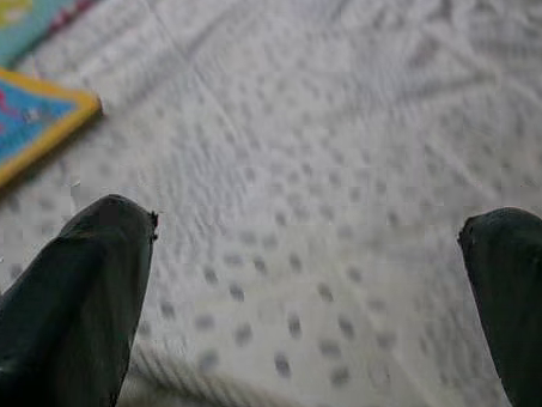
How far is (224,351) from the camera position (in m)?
0.193

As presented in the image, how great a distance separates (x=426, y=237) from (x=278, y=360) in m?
0.100

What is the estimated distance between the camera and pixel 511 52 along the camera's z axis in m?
0.391

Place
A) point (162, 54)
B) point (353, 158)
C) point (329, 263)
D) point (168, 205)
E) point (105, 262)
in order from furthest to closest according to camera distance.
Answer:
1. point (162, 54)
2. point (353, 158)
3. point (168, 205)
4. point (329, 263)
5. point (105, 262)

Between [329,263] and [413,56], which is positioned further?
[413,56]

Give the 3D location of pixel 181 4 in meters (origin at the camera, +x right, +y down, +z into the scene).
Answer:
(-0.079, -0.175, 0.426)

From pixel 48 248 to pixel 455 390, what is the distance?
166 millimetres

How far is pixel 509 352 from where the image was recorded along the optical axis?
0.279 feet

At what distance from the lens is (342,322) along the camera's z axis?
0.205m

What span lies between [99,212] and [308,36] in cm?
34.1

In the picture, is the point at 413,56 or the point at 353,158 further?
the point at 413,56

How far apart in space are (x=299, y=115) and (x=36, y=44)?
0.211 m

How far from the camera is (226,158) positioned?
10.98 inches

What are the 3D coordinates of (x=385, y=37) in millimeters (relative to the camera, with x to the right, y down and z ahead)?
(94, -136, 399)

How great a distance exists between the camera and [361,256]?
23.1 centimetres

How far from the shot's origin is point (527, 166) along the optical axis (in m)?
0.285

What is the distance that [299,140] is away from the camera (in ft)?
0.965

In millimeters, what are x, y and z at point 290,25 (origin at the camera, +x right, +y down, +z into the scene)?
(16, -148, 405)

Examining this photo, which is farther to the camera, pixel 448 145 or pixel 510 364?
pixel 448 145

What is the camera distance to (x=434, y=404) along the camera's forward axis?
0.182 metres

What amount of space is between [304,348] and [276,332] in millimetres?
13

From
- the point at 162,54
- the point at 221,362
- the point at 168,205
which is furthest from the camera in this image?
the point at 162,54

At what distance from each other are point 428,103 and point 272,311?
0.198 m
